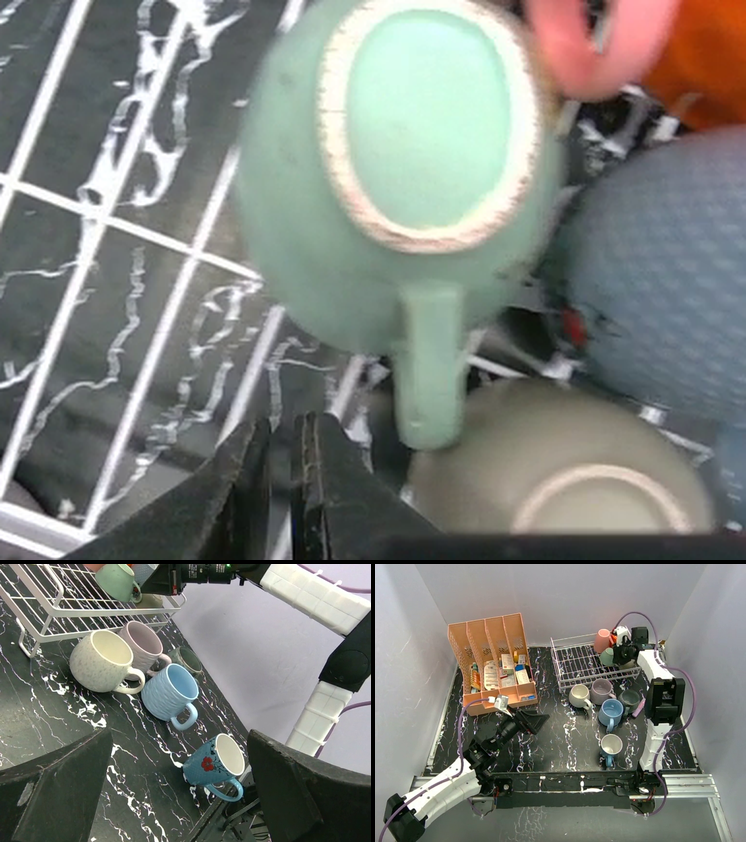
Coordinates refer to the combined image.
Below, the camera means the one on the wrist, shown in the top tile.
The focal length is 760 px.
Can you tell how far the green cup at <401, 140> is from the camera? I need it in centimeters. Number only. 14.5
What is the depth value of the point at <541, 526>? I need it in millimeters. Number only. 155
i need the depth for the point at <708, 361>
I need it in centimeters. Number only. 14.3
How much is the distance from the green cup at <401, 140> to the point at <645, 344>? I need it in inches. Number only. 2.5
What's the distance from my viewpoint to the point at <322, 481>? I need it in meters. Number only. 0.102
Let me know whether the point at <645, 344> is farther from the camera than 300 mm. No.
